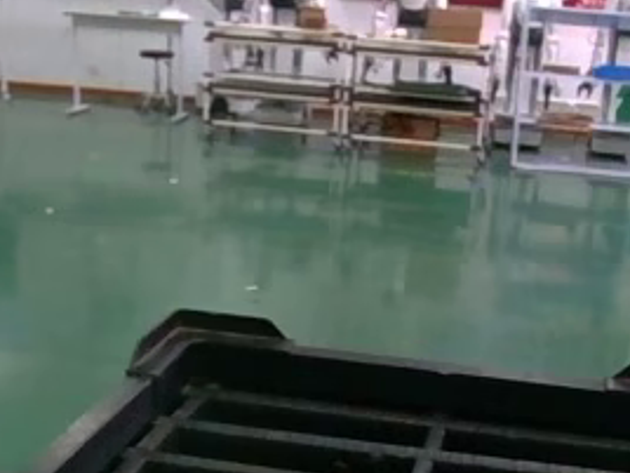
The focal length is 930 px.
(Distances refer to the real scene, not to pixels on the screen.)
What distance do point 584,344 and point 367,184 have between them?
2.394 meters

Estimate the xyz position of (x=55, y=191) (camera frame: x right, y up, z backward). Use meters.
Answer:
(-1.253, 0.209, -4.659)

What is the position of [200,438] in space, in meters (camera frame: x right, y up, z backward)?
(-0.060, -0.107, -0.490)

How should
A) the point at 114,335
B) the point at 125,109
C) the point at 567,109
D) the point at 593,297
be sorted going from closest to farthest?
1. the point at 114,335
2. the point at 593,297
3. the point at 567,109
4. the point at 125,109

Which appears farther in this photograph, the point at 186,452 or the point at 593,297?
the point at 593,297

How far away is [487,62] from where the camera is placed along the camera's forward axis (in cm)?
596.4

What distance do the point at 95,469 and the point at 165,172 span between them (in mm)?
4856

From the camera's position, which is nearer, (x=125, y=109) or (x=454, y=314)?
(x=454, y=314)

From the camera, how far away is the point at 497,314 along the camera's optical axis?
3.212 meters

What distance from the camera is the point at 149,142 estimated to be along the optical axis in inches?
234.90

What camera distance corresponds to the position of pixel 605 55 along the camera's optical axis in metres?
5.913

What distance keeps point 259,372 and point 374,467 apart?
102 mm

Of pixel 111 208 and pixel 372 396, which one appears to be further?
pixel 111 208

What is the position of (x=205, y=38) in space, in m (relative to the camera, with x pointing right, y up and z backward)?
(-0.716, 1.311, -6.385)

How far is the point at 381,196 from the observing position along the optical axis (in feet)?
16.241

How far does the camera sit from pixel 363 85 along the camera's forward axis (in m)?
6.168

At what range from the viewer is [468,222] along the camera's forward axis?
4476 millimetres

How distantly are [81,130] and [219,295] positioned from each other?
3219 mm

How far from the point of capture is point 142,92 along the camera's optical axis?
677.6 cm

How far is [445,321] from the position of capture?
3131 millimetres

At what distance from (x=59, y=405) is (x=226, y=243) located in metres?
1.605

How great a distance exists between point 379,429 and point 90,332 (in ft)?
8.280

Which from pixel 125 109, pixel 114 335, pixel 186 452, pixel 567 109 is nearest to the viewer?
pixel 186 452
